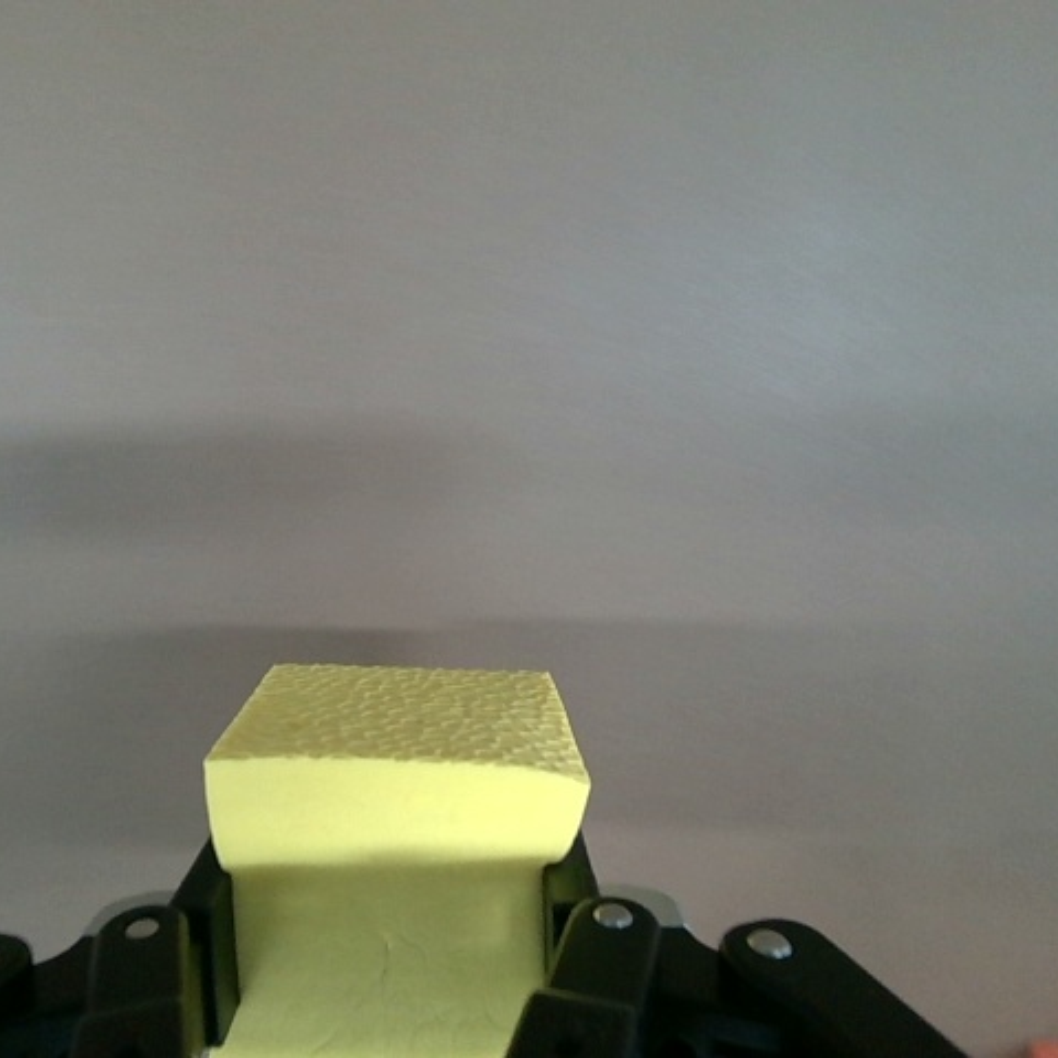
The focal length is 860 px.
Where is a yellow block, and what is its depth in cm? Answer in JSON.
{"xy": [393, 805], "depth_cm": 12.2}
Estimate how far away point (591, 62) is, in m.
0.225
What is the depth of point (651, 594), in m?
0.250
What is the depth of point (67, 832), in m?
0.257
